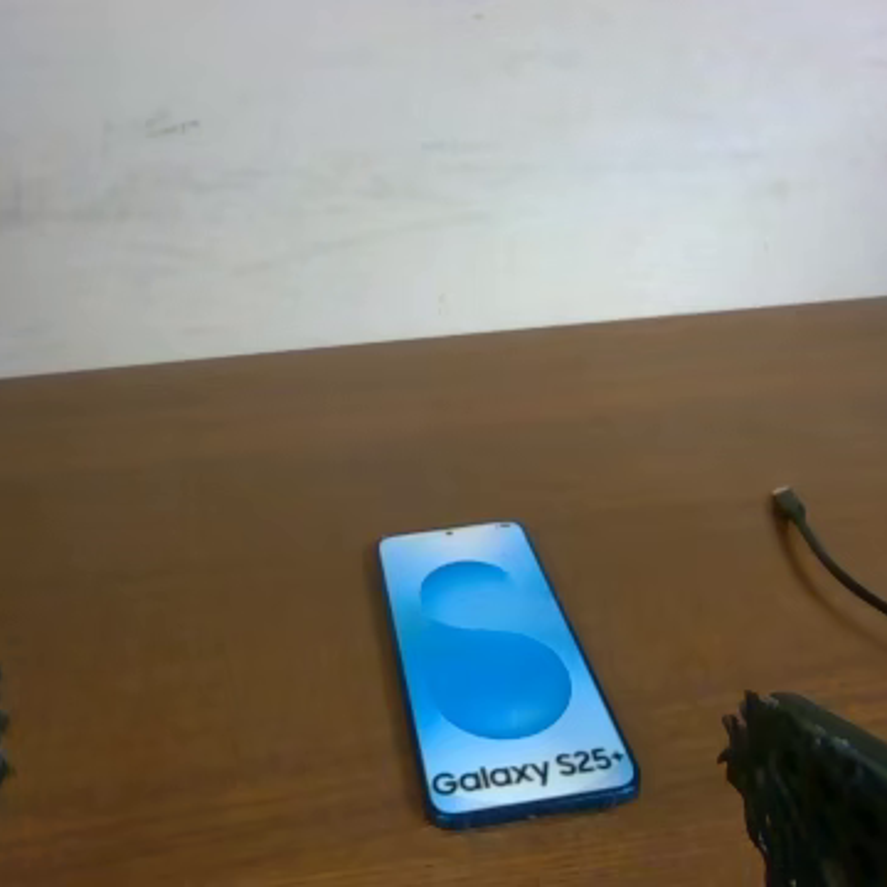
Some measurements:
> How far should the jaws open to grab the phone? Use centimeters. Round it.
8
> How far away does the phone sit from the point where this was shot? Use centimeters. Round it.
29
